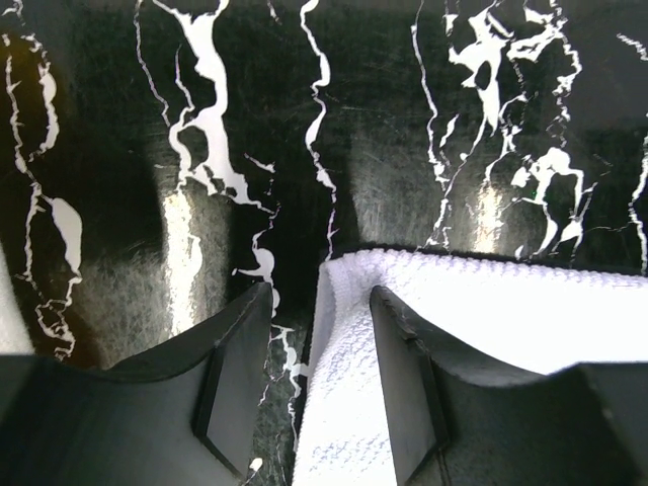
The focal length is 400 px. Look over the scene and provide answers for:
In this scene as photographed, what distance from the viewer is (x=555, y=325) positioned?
0.536ft

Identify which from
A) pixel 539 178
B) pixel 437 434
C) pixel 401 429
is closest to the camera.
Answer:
pixel 437 434

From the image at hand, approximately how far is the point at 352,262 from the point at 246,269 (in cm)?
4.1

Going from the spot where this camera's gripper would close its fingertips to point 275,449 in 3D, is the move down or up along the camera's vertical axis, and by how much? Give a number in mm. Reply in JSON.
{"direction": "down", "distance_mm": 69}

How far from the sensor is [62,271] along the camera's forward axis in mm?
141

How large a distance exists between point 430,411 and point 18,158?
14.8 cm

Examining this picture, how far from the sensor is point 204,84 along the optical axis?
0.13 m

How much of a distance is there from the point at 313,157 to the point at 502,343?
0.11 metres

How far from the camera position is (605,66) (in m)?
0.15

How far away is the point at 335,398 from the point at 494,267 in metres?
0.08

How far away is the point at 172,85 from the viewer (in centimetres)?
13.1

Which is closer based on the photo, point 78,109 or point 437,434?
point 437,434

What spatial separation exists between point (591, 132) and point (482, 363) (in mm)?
125

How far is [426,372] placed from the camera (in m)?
0.07

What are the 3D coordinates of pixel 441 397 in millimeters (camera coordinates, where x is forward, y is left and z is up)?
(65, -19, -25)

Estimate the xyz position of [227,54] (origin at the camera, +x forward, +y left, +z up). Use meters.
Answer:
(0.130, 0.033, 0.064)

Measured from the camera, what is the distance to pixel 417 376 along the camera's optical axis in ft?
0.27

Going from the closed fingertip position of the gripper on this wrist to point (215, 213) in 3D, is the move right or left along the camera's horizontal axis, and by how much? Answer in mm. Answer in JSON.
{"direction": "left", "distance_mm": 38}

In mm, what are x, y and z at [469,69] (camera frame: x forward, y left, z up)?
(141, -52, 64)

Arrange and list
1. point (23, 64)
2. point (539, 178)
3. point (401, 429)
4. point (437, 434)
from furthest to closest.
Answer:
point (539, 178)
point (23, 64)
point (401, 429)
point (437, 434)

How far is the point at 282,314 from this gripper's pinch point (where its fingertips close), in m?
0.02

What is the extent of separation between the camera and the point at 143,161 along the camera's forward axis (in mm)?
135

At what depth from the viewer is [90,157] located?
13.3cm

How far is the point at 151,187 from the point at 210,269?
36 millimetres

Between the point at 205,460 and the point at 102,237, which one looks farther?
the point at 102,237

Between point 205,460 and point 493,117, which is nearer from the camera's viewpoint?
point 205,460

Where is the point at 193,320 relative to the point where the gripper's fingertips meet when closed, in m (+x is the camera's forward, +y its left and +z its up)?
(0.003, 0.049, -0.009)
